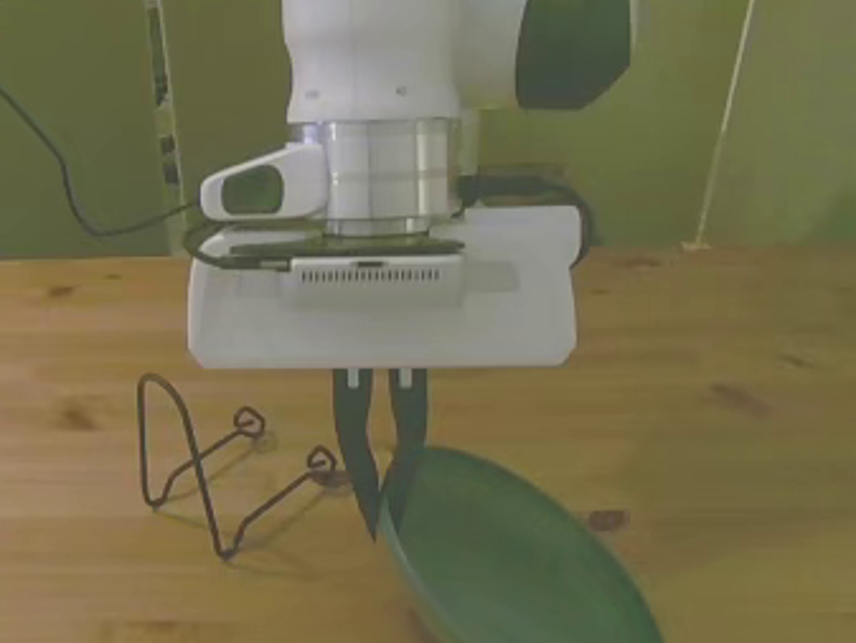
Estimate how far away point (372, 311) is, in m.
0.497
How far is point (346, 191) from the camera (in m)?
0.463
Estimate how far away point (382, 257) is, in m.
0.494
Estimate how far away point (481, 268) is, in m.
0.489
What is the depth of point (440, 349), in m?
0.497
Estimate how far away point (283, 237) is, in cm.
48.4
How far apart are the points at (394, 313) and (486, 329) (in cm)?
4.6
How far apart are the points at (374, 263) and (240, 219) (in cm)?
7.1
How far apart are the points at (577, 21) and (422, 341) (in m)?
0.178
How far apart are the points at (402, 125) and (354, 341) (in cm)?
11.2
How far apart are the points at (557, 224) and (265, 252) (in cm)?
14.4
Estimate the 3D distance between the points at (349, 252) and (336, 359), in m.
0.056
